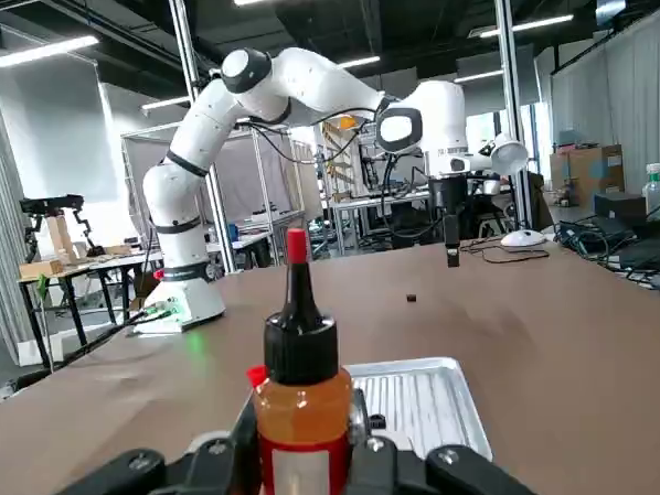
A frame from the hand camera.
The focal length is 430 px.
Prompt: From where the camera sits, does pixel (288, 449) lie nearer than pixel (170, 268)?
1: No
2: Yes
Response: 2

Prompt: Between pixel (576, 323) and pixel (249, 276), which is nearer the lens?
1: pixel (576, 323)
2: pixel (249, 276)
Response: 1

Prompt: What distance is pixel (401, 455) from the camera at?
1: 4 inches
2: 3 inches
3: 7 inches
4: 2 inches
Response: 1

